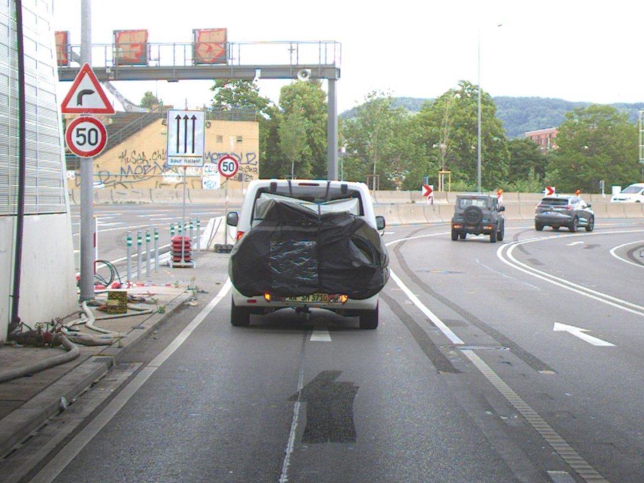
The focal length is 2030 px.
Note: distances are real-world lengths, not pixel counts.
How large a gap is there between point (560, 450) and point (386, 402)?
3162 mm

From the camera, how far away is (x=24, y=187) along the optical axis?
20.8 m

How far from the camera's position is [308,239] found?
23.5 m

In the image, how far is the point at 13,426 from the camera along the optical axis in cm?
1357

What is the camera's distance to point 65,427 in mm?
14173

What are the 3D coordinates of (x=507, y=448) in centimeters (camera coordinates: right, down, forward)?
(120, 133, 1305)

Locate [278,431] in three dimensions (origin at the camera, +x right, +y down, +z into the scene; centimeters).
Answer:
(-30, 129, 1387)

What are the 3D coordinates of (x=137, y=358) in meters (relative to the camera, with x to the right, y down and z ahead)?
(-1.81, 1.14, 20.09)

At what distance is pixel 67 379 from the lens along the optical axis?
17.0m

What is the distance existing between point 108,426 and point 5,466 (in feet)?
6.55

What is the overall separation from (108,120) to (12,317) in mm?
9306

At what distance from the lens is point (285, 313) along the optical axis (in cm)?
2435

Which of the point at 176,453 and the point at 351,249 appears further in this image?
the point at 351,249

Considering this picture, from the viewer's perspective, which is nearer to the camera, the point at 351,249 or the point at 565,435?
the point at 565,435

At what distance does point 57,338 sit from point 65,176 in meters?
3.72

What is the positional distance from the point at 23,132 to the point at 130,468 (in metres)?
9.25

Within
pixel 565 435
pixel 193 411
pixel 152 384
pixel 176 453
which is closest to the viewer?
pixel 176 453

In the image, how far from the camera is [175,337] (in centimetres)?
2278

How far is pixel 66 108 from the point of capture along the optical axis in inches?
938

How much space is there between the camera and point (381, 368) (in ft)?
62.7

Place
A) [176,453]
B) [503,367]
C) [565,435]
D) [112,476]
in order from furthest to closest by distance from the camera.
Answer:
[503,367], [565,435], [176,453], [112,476]

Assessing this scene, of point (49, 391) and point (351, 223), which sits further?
point (351, 223)

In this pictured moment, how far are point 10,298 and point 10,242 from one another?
54 centimetres
